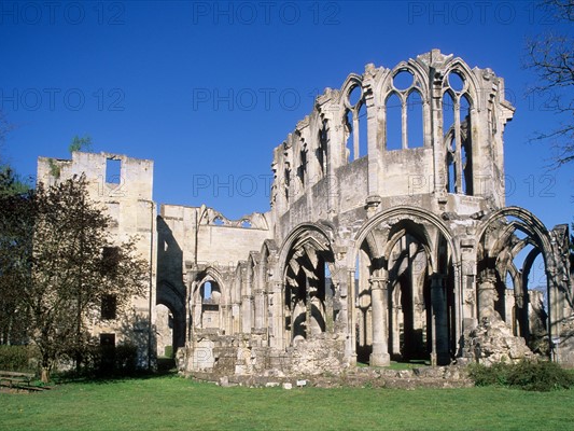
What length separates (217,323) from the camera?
43117 mm

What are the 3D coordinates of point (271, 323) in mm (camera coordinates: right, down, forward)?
(-662, 4764, 28938)

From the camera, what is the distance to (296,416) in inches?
476

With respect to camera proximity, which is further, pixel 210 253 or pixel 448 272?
pixel 210 253

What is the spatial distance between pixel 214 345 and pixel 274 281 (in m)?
6.49

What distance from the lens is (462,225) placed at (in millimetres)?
24142

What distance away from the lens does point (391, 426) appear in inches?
423

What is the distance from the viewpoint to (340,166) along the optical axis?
95.5ft

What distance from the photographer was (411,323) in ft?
107

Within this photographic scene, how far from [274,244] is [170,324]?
24.6 m

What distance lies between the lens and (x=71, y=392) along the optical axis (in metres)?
17.8

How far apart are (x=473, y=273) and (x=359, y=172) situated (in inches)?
273

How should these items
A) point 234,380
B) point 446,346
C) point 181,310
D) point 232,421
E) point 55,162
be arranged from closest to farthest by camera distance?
point 232,421 → point 234,380 → point 446,346 → point 55,162 → point 181,310

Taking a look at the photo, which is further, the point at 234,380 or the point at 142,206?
the point at 142,206

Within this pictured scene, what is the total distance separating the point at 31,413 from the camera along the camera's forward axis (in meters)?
13.3

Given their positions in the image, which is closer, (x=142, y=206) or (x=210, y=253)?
(x=142, y=206)

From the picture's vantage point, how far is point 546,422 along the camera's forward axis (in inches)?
425

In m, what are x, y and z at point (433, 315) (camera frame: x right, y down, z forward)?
(5.87, 3.99, 26.25)

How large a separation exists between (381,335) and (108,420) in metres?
15.0

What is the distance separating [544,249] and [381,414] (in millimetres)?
14198

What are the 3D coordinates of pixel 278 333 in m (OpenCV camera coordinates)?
(-0.37, 5.12, 28.54)

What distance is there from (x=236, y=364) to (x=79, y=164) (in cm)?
1493

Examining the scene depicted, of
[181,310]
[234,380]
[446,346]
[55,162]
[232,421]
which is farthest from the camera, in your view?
[181,310]
